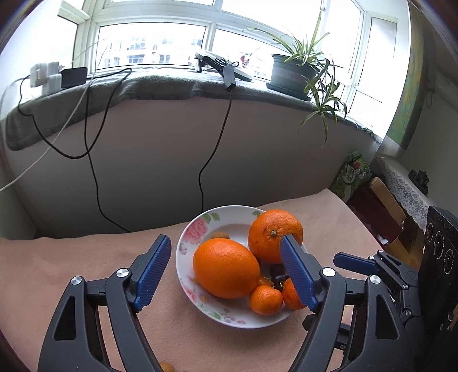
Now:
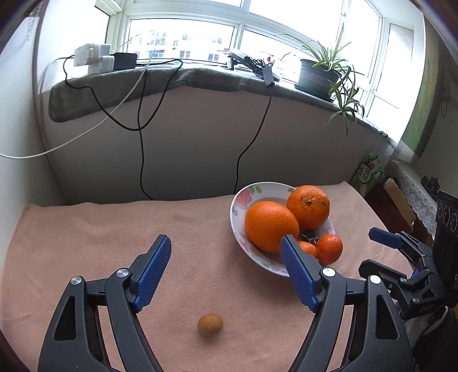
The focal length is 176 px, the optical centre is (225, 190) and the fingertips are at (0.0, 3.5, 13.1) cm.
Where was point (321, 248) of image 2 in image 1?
[287, 293]
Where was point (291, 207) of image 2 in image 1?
[253, 240]
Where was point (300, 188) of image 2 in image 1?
[265, 214]
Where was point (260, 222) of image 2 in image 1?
[208, 267]
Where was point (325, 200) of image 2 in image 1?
[295, 229]
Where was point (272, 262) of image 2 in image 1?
[227, 309]
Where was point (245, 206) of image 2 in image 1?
[197, 240]
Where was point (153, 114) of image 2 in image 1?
[96, 137]
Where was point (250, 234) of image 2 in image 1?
[199, 278]
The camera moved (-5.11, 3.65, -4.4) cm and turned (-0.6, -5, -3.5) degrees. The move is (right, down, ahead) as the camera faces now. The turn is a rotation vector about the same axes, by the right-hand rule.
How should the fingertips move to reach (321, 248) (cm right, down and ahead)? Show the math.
Same point in image 1: (287, 293)
Lens distortion: too large to triangulate
Estimated depth ≈ 19.0 cm
Right of the camera ≈ 12.1 cm
Down from the camera ≈ 7.3 cm
Offset = (right, down, depth) - fingertips = (12.1, 7.3, 19.0) - (0.0, 3.5, 13.1) = (12.1, 3.8, 5.9) cm
Would closing now pinch that exact spot? no
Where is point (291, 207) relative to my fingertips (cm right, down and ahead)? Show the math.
Same point in image 1: (253, 240)
Lens distortion: small
Without the rotation = (253, 240) rotated by (0.6, 5, 3.5) degrees = (266, 241)
Disparity in y = 241 - 207 = 34 px
Pixels from centre = 241 - 190 = 51 px
Depth = (focal length * move down - pixels from centre * move ahead) / disparity = (176 * 3.65 - 51 * (-4.4)) / 34 = (642.4 - (-224.4)) / 34 = 866.8 / 34 = 25.5 cm
Right of the camera ≈ 10.1 cm
Down from the camera ≈ 2.7 cm
Offset = (right, down, depth) - fingertips = (10.1, 2.7, 25.5) - (0.0, 3.5, 13.1) = (10.1, -0.8, 12.4) cm
Would closing now pinch that exact spot? no
